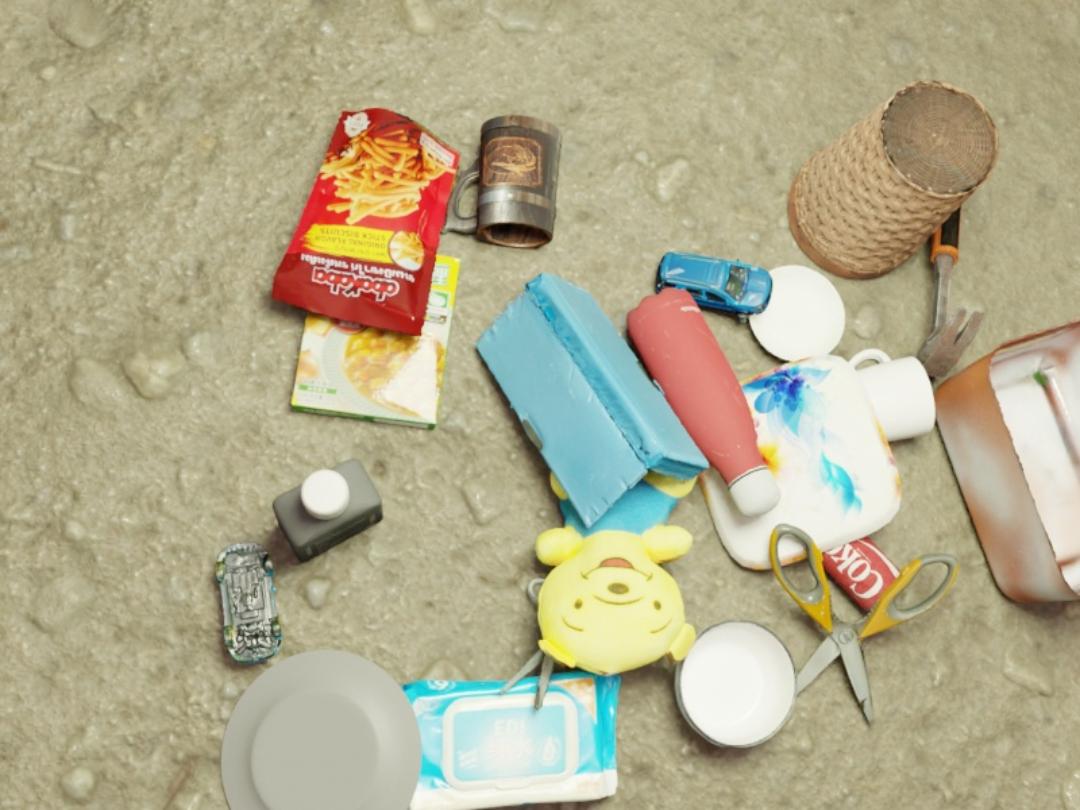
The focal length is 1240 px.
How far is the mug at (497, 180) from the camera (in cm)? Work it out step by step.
Edges: (503, 115), (503, 246)
Real span across the view: about 12.9 cm
Span in the image = 246 - 115 = 131 px
Distance from the camera = focal length * real span / span in the image = 1240 * 12.9 / 131 = 122.1 cm
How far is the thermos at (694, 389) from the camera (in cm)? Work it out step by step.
Edges: (650, 294), (768, 512)
Real span across the view: about 23.7 cm
Span in the image = sqrt((768 - 650)^2 + (512 - 294)^2) = 248 px
Distance from the camera = focal length * real span / span in the image = 1240 * 23.7 / 248 = 118.5 cm
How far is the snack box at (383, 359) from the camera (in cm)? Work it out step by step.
Edges: (439, 255), (413, 426)
Real span across the view: about 16.4 cm
Span in the image = sqrt((439 - 413)^2 + (426 - 255)^2) = 173 px
Distance from the camera = focal length * real span / span in the image = 1240 * 16.4 / 173 = 117.5 cm
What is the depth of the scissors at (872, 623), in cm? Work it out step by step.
Edges: (779, 525), (867, 722)
Real span across the view: about 20.8 cm
Span in the image = sqrt((867 - 779)^2 + (722 - 525)^2) = 216 px
Distance from the camera = focal length * real span / span in the image = 1240 * 20.8 / 216 = 119.4 cm
